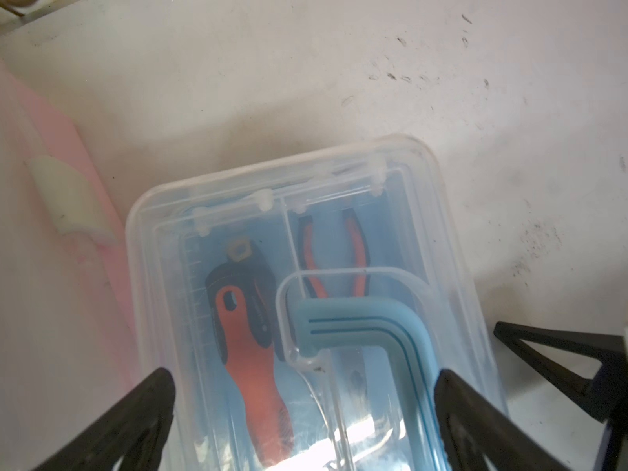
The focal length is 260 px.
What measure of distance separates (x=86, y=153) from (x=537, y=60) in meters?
0.441

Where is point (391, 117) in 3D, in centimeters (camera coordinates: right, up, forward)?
(7.3, 10.5, 25.3)

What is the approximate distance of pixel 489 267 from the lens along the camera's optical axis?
9.44 inches

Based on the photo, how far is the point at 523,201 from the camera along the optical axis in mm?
250

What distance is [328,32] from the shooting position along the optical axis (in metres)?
0.262

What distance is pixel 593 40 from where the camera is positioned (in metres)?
0.277

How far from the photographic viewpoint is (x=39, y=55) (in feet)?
0.793

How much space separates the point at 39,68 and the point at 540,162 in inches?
18.99

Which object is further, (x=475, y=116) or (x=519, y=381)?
(x=475, y=116)

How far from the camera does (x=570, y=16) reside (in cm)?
28.0

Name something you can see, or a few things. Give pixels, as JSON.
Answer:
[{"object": "blue handle", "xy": [370, 326]}, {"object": "clear lid", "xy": [398, 232]}]

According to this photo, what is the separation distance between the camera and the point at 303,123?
0.247 metres

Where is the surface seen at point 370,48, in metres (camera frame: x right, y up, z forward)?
(0.056, 0.174, 0.262)

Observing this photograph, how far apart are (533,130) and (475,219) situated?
104 mm

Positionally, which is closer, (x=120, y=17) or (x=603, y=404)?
(x=603, y=404)

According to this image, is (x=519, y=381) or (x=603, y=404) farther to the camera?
(x=519, y=381)

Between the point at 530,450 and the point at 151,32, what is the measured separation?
368 mm

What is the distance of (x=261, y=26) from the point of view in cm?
25.9
